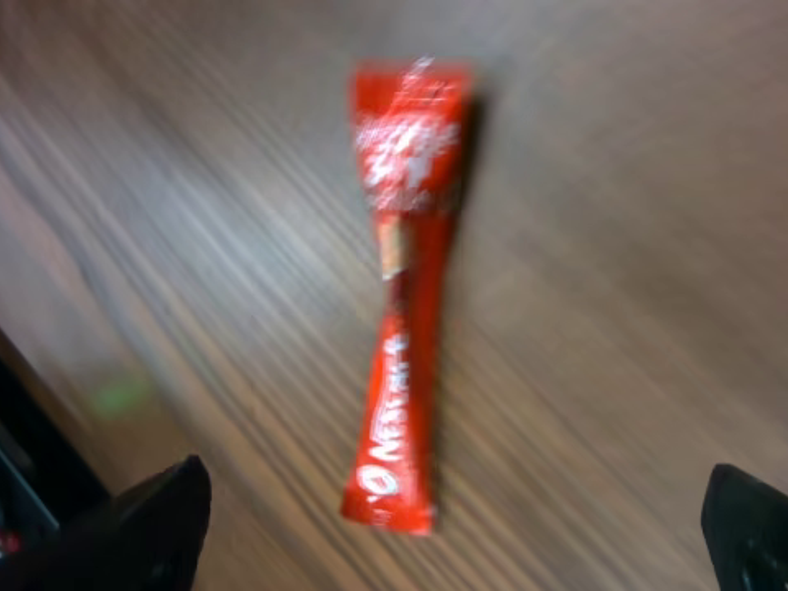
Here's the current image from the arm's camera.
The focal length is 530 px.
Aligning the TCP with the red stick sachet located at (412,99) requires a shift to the left.
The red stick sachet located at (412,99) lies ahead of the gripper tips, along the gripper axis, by 8.5 cm.
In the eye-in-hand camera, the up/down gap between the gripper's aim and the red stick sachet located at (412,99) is 5.9 cm up.
